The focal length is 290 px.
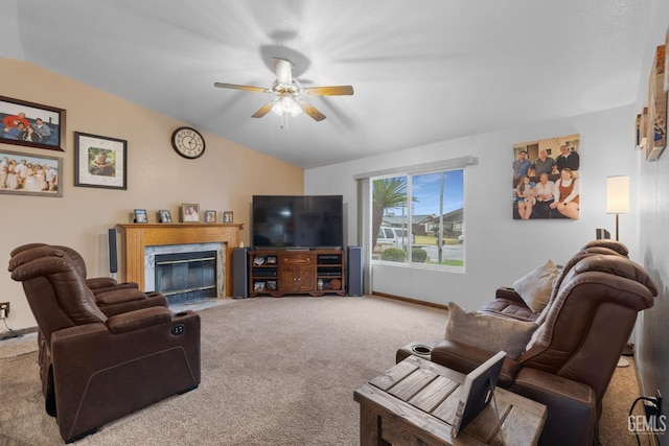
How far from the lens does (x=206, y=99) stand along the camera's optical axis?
12.3 ft

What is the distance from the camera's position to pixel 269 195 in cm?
523

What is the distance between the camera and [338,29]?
232 cm

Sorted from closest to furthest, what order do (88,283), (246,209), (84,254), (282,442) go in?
(282,442), (88,283), (84,254), (246,209)

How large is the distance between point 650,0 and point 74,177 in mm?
5503

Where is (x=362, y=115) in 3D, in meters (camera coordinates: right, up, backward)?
(0.35, 1.36, -3.71)

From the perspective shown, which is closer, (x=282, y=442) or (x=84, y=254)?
(x=282, y=442)

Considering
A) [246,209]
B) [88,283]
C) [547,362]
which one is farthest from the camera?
[246,209]

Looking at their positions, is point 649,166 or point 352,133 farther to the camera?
point 352,133

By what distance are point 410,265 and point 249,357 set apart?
2820 mm

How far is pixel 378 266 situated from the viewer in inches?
198

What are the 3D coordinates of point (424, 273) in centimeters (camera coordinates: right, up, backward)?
(135, -75, -441)

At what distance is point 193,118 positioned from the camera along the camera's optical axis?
14.3 feet

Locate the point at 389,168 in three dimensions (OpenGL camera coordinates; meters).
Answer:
(0.88, 0.87, -4.73)

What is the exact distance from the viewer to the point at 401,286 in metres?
4.69

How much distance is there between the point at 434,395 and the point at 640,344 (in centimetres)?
224

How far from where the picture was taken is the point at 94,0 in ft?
7.70

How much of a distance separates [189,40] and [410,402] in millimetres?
3217

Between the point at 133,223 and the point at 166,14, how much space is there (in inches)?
107

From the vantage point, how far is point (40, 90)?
133 inches

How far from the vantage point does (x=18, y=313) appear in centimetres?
327

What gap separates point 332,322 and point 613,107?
3720mm

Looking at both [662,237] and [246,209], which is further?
[246,209]
